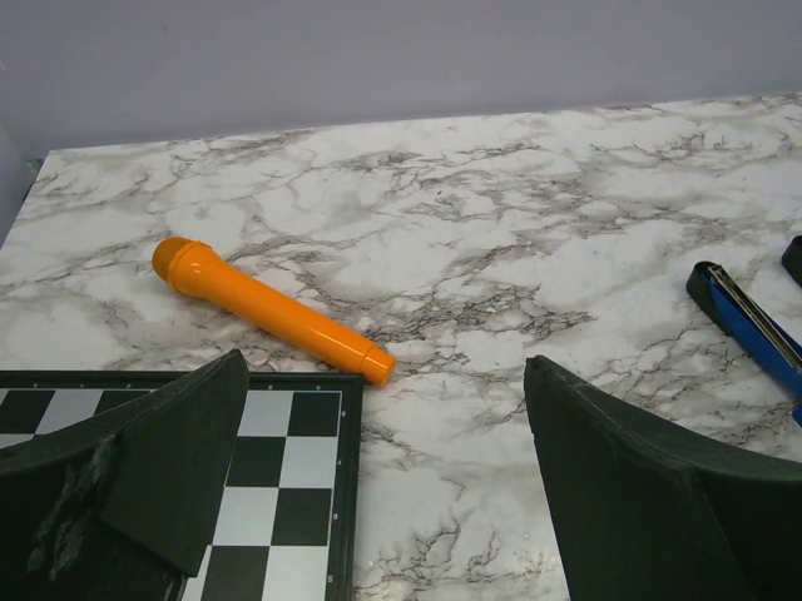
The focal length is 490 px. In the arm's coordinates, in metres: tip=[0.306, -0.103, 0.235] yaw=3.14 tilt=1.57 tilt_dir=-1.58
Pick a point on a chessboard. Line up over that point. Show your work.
Chessboard: pixel (282, 544)
Spot straight below the gripper: (390, 551)
Gap right in the image ~ -0.066 m
Gap up in the image ~ -0.001 m
Image right, in the arm's axes = (cos(yaw), sin(yaw)) = (cos(3.14), sin(3.14)) = (-1.000, 0.002)
Image up, in the arm's axes = (-sin(yaw), cos(yaw)) = (-0.002, -1.000)
Move = gap right * image right + gap up * image up = -0.066 * (-1.000, 0.002) + (-0.001) * (-0.002, -1.000) = (0.066, 0.001) m
Target = tip + move = (0.306, -0.103) + (0.066, 0.001) = (0.372, -0.102) m
Distance to move = sqrt(0.066**2 + 0.001**2) = 0.066 m
Already lined up (within 0.02 m)? 0.066 >= 0.02, so no
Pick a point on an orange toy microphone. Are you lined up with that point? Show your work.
Orange toy microphone: pixel (196, 272)
Spot straight below the gripper: (390, 551)
Gap right in the image ~ -0.164 m
Gap up in the image ~ 0.204 m
Image right, in the arm's axes = (cos(yaw), sin(yaw)) = (cos(3.14), sin(3.14)) = (-1.000, 0.002)
Image up, in the arm's axes = (-sin(yaw), cos(yaw)) = (-0.002, -1.000)
Move = gap right * image right + gap up * image up = -0.164 * (-1.000, 0.002) + 0.204 * (-0.002, -1.000) = (0.164, -0.204) m
Target = tip + move = (0.306, -0.103) + (0.164, -0.204) = (0.470, -0.307) m
Distance to move = sqrt(0.164**2 + (-0.204)**2) = 0.262 m
Lined up (within 0.02 m)? 0.262 >= 0.02, so no
